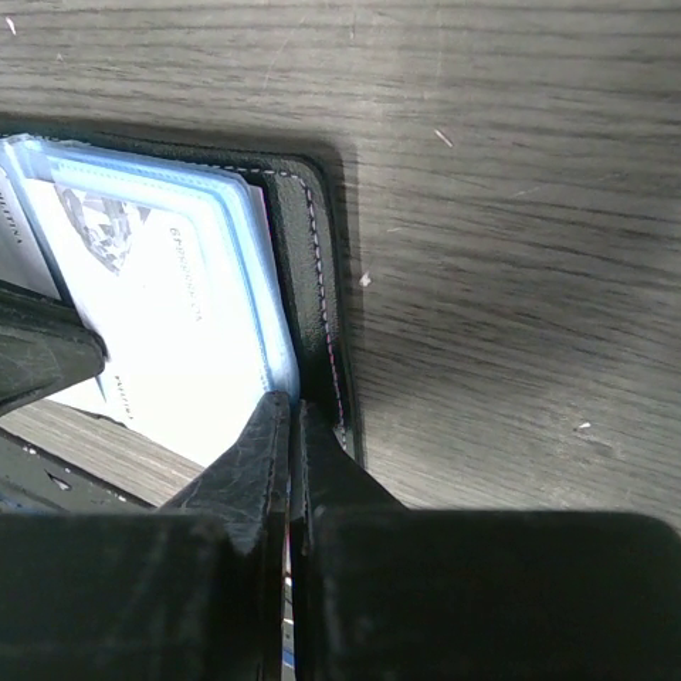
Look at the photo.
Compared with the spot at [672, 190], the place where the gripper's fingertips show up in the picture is lower.
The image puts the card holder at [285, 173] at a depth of 4 in.
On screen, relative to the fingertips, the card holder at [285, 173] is higher.
